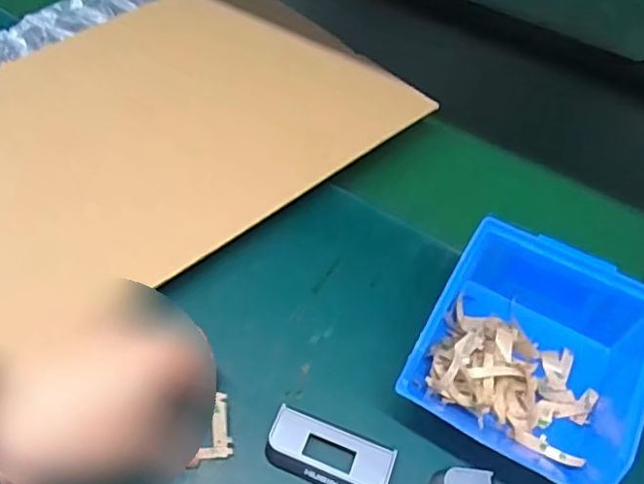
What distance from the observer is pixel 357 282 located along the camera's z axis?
433 mm

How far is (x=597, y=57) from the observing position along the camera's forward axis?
2.513ft

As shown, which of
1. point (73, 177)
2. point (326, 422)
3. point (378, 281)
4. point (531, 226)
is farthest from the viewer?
point (73, 177)

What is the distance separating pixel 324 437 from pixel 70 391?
151 millimetres

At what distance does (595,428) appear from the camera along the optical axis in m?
0.380

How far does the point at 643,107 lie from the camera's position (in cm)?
75.1

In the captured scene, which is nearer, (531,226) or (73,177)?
(531,226)

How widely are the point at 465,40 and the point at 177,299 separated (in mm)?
602

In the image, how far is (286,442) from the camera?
354mm

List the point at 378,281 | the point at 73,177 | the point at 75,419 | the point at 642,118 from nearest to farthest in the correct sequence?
1. the point at 75,419
2. the point at 378,281
3. the point at 73,177
4. the point at 642,118

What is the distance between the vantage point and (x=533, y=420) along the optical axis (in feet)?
1.238

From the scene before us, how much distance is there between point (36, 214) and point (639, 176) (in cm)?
70.8

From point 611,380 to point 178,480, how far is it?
11.16 inches

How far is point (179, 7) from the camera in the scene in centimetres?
59.1

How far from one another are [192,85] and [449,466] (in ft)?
1.467

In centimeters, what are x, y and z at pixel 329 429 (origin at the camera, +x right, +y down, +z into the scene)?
(0.4, 11.5, 36.2)

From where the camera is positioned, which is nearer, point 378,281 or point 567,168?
point 378,281

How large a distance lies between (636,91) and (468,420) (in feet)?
1.847

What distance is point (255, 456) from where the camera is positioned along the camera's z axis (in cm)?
35.2

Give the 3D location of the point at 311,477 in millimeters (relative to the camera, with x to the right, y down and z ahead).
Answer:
(-6, 139, 345)

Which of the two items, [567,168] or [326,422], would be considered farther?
[567,168]

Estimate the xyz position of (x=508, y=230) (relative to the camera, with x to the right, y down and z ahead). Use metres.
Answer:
(0.122, -0.007, 0.397)

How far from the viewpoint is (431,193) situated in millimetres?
511
